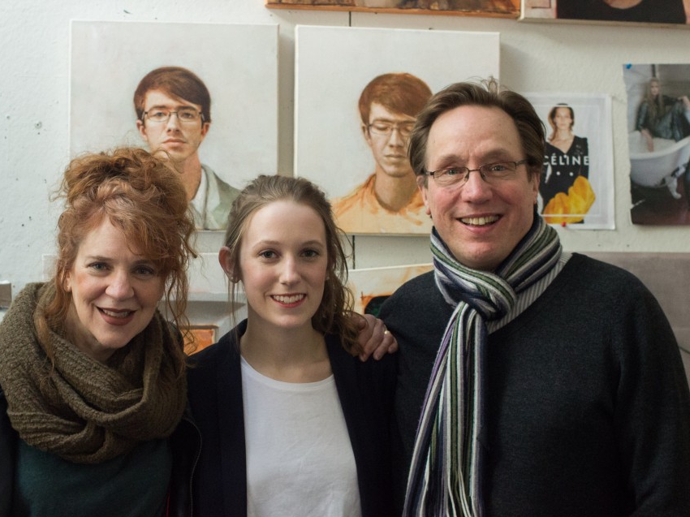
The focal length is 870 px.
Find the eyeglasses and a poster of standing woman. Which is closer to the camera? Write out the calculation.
Eyeglasses: at (484, 170), depth: about 124.9 cm
Poster of standing woman: at (577, 161), depth: about 168.7 cm
Depths: 124.9 < 168.7
Closer to the camera: eyeglasses
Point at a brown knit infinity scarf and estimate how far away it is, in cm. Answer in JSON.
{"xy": [88, 386], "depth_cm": 119.3}
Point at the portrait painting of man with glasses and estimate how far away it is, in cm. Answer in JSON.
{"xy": [181, 103], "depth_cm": 161.6}
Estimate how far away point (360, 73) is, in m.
1.64
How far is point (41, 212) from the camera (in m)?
1.62
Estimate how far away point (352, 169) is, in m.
1.64
